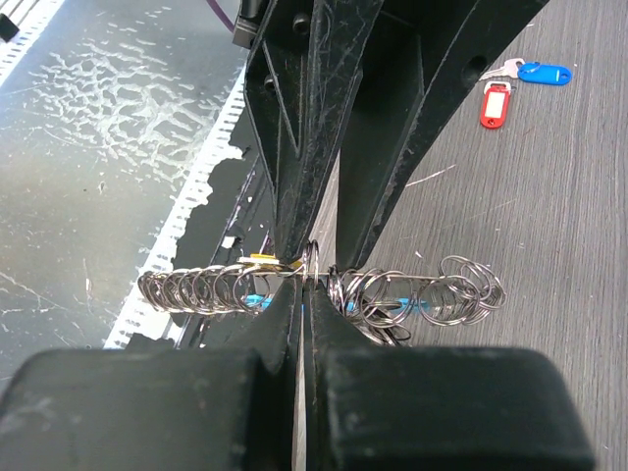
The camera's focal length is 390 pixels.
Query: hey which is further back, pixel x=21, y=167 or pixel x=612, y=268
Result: pixel x=21, y=167
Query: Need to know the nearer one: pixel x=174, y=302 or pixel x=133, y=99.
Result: pixel x=174, y=302
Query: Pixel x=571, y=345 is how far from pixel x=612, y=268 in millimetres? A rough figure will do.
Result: around 75 mm
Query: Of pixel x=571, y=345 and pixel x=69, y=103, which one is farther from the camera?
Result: pixel x=69, y=103
